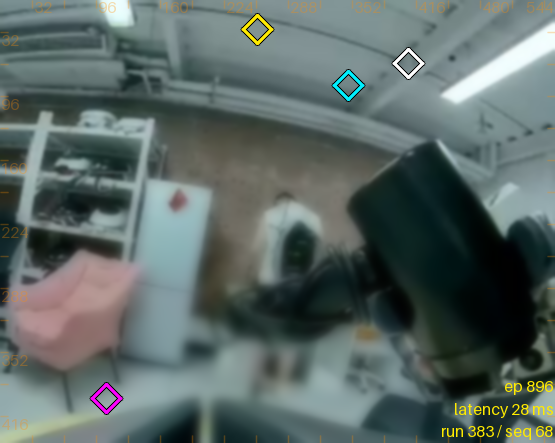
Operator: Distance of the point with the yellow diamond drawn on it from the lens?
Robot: 2.44 m
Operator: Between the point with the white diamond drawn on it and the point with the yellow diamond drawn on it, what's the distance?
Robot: 1.36 m
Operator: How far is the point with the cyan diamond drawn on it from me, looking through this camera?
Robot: 3.17 m
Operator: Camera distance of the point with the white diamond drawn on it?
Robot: 2.49 m
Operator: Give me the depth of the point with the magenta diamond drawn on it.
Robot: 1.40 m
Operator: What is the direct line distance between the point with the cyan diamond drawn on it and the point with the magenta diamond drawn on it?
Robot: 3.70 m
